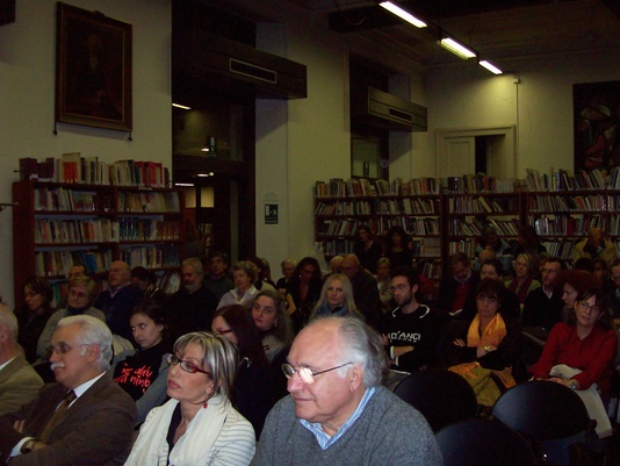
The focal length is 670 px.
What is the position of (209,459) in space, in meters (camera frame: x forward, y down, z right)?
(2.50, 0.83, -0.37)

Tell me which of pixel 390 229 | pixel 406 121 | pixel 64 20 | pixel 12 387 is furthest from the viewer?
pixel 406 121

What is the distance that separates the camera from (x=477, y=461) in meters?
2.54

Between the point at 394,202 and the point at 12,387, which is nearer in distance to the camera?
the point at 12,387

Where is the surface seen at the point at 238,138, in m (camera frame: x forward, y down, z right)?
(10.46, -1.46, -1.11)

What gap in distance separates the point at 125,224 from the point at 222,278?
125 centimetres

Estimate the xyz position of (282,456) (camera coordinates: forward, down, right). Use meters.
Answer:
(2.14, 0.71, -0.09)

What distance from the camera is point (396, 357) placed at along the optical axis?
476 centimetres

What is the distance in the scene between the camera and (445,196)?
11256mm

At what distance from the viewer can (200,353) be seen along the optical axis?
8.88 ft

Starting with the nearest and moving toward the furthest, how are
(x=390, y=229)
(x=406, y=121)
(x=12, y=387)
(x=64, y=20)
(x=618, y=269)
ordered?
(x=12, y=387)
(x=618, y=269)
(x=64, y=20)
(x=390, y=229)
(x=406, y=121)

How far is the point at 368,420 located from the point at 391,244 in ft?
27.1

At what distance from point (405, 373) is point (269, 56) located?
20.4 feet

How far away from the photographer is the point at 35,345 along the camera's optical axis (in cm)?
540

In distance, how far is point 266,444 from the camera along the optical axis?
7.19 ft

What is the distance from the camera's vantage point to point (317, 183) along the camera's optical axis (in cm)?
1131

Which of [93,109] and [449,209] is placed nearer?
[93,109]

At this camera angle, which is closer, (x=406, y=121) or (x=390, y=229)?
(x=390, y=229)

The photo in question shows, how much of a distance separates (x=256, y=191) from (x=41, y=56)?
4.20m

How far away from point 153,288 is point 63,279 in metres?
0.99

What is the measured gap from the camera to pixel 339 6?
419 inches

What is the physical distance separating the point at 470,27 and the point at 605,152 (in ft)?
11.6

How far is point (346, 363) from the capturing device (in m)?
2.07
